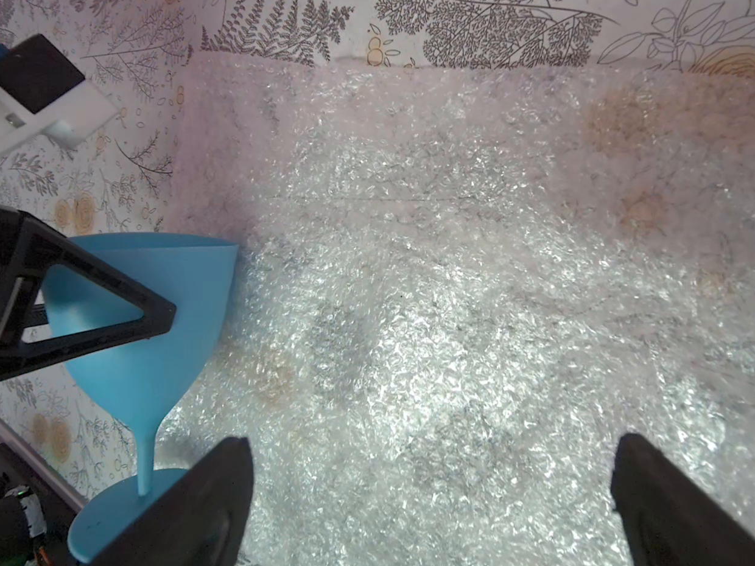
- How far is the bubble wrap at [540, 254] laterally from where the fingertips are? Give it in metres.
- 0.05m right
